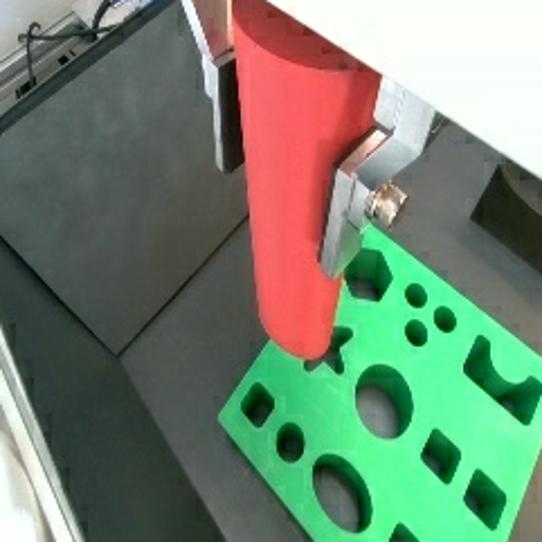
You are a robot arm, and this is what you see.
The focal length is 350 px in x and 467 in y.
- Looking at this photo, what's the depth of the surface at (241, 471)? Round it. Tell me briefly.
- Close to 14 in.
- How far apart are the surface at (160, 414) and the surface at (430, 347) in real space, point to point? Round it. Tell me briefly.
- Close to 11 in.
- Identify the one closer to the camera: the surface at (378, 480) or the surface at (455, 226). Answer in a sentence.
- The surface at (378, 480) is nearer.
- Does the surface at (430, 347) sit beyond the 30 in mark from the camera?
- no
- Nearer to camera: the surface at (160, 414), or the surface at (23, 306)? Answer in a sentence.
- The surface at (23, 306) is in front.
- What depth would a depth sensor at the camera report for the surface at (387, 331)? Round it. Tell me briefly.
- Approximately 14 in.
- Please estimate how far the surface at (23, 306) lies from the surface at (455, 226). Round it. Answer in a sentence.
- My estimate is 19 in.
